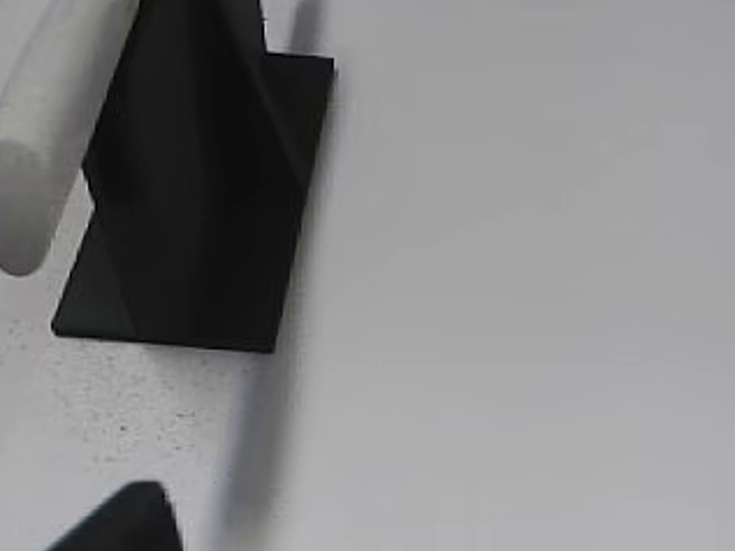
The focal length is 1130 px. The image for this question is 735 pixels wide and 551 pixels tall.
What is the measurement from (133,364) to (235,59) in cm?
11.4

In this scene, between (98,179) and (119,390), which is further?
(119,390)

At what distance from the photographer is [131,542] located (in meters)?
0.103

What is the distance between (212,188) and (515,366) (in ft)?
0.422

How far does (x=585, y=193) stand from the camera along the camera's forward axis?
46.2 centimetres

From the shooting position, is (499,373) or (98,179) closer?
(98,179)

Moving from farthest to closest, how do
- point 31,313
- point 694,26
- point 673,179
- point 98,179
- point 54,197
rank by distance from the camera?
point 694,26
point 673,179
point 31,313
point 98,179
point 54,197

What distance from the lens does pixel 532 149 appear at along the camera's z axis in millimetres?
478

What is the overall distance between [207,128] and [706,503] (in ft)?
0.713

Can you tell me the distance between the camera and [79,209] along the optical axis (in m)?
0.462

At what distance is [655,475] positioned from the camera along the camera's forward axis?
38.0cm

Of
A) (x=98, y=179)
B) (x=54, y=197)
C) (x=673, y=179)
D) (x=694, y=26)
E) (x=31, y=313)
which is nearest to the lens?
(x=54, y=197)

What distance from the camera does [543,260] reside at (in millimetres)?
441

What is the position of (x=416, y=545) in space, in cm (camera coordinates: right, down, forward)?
(1.6, 8.8, 36.7)

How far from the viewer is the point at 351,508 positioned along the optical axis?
37.6 centimetres

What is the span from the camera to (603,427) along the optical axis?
393 mm

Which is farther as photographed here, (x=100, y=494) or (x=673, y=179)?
(x=673, y=179)

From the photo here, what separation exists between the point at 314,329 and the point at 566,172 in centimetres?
12.9

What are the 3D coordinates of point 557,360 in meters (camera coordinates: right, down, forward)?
(0.069, 0.031, 0.411)

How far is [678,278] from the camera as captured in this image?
0.433 metres

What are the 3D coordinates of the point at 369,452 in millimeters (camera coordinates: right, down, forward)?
(1, 61, 389)

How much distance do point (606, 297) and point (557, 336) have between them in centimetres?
2.7

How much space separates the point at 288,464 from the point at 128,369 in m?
0.070
